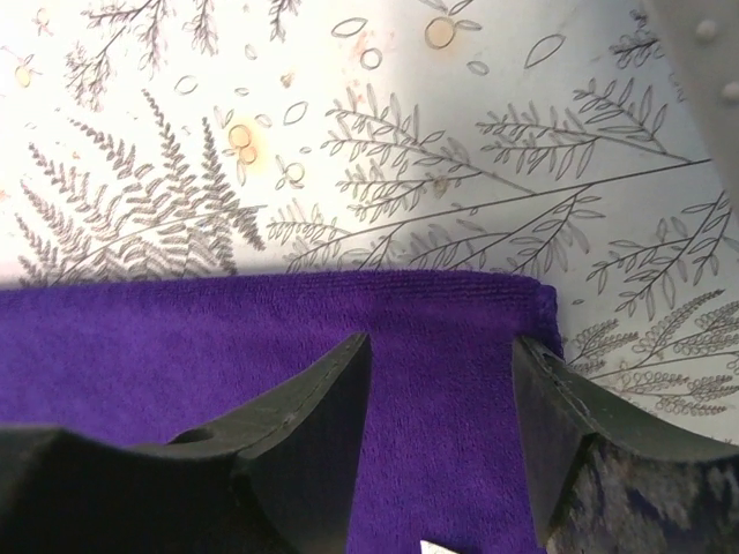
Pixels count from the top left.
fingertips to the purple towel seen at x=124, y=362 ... 16.3cm.
